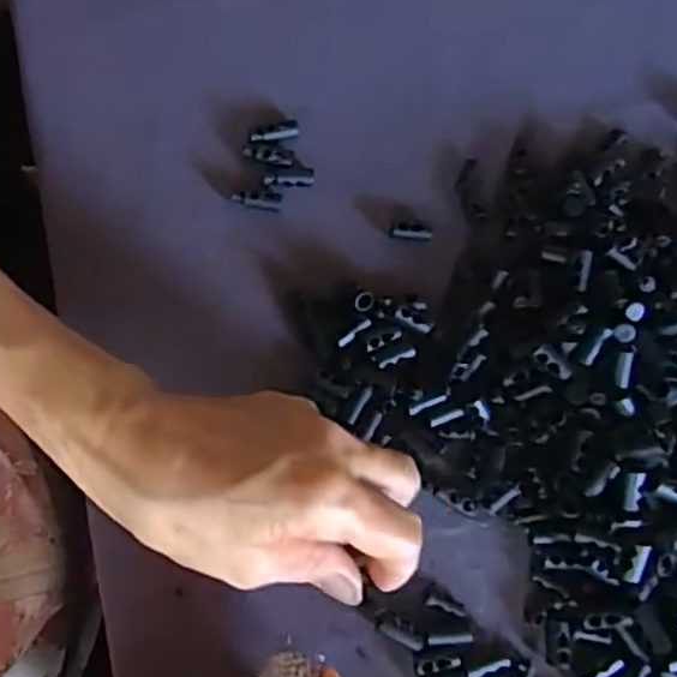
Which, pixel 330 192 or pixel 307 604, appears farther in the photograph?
pixel 330 192

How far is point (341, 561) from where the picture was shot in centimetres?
30.0

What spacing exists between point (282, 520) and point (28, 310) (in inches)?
4.76

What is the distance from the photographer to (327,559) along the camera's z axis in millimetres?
297

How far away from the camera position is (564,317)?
1.148 ft

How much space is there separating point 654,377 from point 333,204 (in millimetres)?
157

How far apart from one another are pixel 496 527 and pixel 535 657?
52 mm

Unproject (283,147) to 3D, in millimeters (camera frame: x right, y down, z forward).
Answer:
(-28, -93, 376)

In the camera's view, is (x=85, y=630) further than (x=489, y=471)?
Yes

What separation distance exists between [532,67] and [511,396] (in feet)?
0.58

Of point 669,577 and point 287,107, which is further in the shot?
point 287,107

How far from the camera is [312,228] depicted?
370 millimetres

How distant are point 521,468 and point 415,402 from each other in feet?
0.17

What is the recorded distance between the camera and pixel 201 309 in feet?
1.16

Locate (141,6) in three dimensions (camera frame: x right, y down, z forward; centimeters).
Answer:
(-10.5, -17.5, 39.6)

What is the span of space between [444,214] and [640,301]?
92 millimetres

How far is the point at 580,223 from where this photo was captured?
0.37m

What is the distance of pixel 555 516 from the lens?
346 millimetres

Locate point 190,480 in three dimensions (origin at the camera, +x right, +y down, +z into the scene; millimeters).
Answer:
(-50, 47, 255)

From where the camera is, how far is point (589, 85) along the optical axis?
1.366 feet

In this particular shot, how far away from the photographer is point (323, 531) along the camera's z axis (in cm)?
26.4
